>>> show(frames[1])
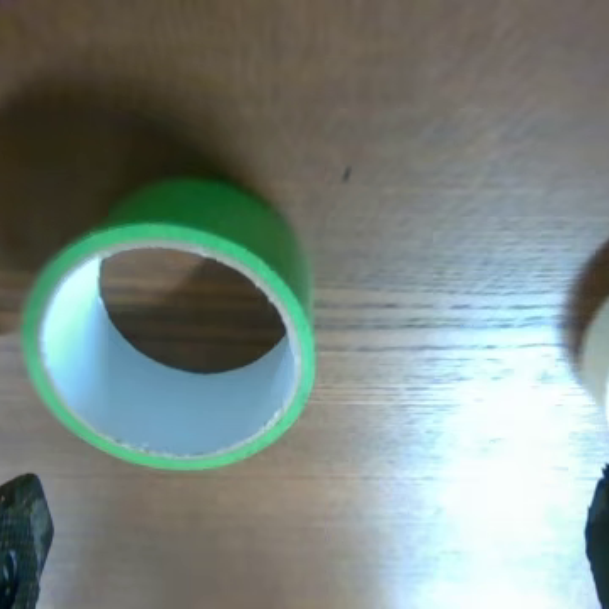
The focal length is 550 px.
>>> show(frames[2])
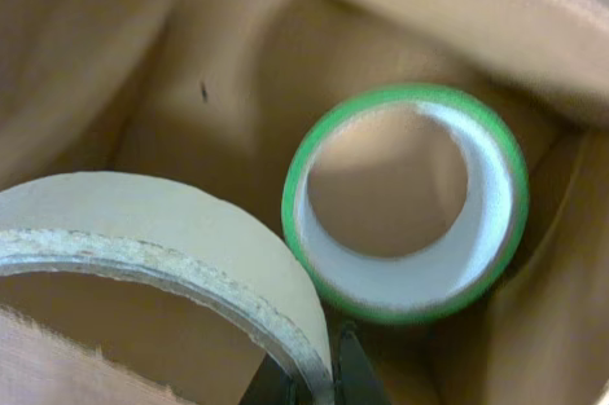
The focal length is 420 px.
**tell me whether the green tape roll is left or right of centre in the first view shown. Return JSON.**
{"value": "left"}

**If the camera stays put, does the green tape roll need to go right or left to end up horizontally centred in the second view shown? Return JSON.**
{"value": "left"}

